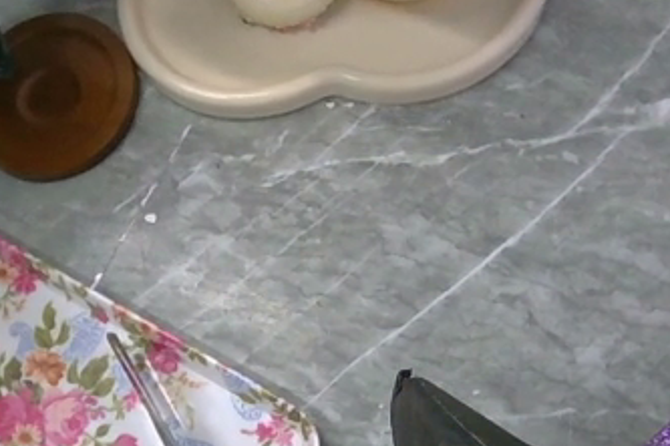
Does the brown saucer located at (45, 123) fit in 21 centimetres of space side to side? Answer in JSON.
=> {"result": true}
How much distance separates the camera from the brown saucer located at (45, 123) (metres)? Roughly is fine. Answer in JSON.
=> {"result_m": 0.48}
